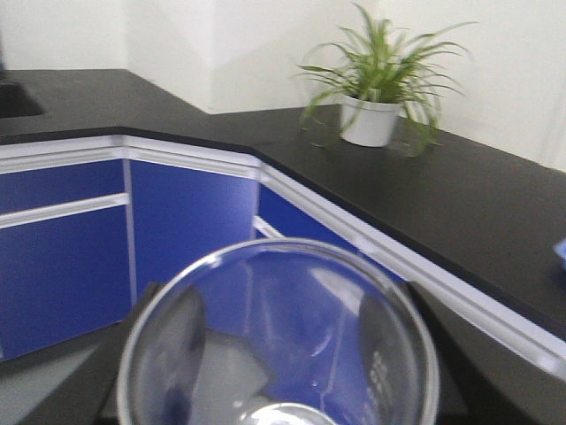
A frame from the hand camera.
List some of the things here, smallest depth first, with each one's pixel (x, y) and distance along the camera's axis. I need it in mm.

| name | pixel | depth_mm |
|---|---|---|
| blue object | [560, 248] | 741 |
| blue kitchen cabinet | [41, 188] | 1119 |
| potted green plant | [382, 73] | 1157 |
| blue kitchen cabinet | [62, 278] | 1242 |
| blue kitchen cabinet | [181, 216] | 1270 |

